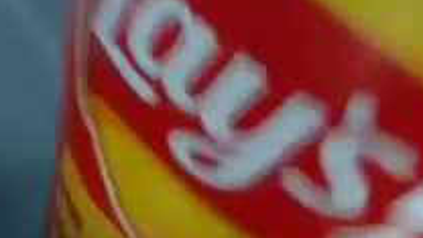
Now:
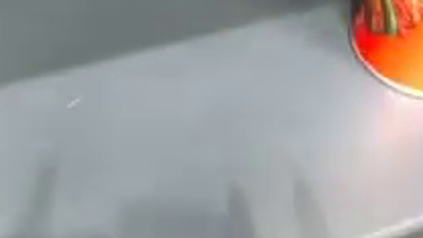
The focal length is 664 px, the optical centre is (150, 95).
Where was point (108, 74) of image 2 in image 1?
out of view
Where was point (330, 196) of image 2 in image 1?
out of view
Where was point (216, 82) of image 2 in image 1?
out of view
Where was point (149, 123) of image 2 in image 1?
out of view
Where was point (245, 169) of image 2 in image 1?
out of view
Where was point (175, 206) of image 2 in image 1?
out of view
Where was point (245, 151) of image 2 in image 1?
out of view
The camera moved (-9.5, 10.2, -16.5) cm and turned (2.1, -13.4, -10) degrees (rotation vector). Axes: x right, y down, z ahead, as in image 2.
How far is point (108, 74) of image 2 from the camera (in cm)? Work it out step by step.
Match in image 1: out of view, so can't triangulate
Depth ≈ 32.2 cm
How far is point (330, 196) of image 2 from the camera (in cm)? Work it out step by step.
Match in image 1: out of view, so can't triangulate
Depth ≈ 28.9 cm
